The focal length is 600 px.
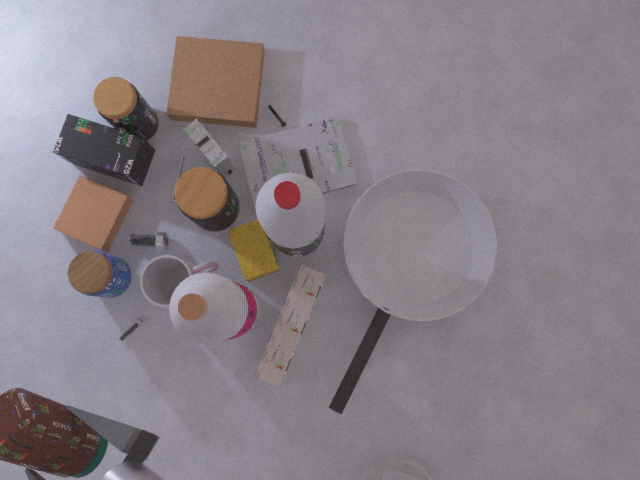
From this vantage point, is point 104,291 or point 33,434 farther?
point 104,291

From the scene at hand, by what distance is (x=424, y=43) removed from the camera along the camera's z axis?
103.3 centimetres

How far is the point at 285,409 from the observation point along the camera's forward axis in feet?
3.133

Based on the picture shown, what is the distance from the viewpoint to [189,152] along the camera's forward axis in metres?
1.009

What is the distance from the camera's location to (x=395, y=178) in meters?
0.965

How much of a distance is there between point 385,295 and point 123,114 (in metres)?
0.487

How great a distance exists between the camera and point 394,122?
101.5 cm

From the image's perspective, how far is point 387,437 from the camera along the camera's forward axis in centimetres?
94.9

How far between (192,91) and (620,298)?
2.538ft

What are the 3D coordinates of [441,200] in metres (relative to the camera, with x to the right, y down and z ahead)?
(0.200, -0.065, 0.994)

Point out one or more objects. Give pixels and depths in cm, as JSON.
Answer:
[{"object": "bolt", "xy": [151, 240], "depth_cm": 96.7}]

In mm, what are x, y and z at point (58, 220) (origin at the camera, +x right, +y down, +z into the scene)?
(-417, -31, 961)

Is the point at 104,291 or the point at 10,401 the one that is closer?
the point at 10,401

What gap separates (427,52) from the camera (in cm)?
103.1

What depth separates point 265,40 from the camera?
3.393ft

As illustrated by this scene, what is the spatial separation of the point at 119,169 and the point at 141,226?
0.356 ft

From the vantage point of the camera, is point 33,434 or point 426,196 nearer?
point 33,434

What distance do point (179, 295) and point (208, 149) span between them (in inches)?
11.36
